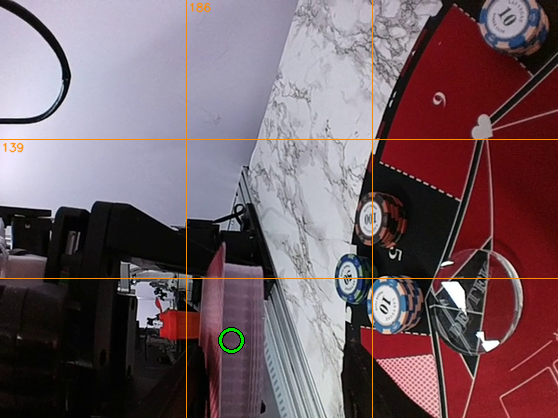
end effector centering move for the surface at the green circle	left by 13 mm, up by 15 mm
